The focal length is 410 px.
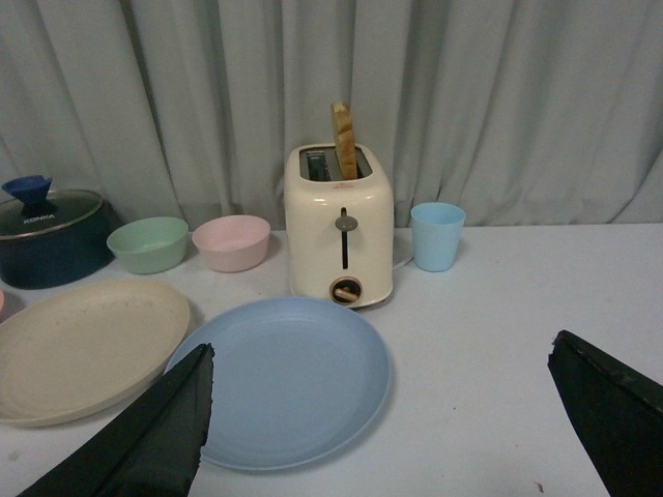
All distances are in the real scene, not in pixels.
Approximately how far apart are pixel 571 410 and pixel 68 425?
44.8cm

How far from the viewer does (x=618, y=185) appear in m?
0.678

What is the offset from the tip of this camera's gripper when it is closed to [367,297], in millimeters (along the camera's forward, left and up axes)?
(414, -36, -32)

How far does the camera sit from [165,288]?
552 millimetres

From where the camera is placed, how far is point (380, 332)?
498mm

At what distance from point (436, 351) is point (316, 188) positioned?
9.06 inches

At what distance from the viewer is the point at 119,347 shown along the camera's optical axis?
480 mm

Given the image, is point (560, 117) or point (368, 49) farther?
point (560, 117)

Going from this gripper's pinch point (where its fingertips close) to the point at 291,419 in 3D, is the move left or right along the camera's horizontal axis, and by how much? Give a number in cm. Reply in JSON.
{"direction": "left", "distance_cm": 4.6}

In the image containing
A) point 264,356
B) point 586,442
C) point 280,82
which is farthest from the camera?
point 280,82

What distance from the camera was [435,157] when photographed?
0.641 m

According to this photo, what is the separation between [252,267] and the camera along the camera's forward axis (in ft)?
2.055

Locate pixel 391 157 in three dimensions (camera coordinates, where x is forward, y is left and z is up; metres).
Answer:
(0.630, -0.090, 0.146)

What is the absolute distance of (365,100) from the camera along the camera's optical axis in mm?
591

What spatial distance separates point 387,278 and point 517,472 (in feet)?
0.821

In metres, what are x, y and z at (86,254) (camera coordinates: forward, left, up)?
(0.608, 0.365, -0.001)

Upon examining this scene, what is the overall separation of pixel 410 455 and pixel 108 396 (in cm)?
28.8

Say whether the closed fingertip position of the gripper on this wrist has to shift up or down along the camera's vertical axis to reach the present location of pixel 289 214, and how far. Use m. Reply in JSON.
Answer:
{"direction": "up", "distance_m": 0.068}

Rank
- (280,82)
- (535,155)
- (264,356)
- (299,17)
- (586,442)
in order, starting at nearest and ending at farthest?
(586,442) < (264,356) < (299,17) < (280,82) < (535,155)

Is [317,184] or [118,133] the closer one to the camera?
[317,184]

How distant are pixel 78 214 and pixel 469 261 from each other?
1.921ft

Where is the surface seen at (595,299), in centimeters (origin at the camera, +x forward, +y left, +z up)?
(54.4, -35.0, -6.2)

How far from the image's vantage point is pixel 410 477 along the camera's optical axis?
34.3 cm

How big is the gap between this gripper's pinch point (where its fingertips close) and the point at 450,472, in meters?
0.310

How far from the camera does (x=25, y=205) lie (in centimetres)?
60.8

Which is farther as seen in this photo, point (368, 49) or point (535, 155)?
point (535, 155)

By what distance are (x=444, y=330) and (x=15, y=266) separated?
1.938 feet
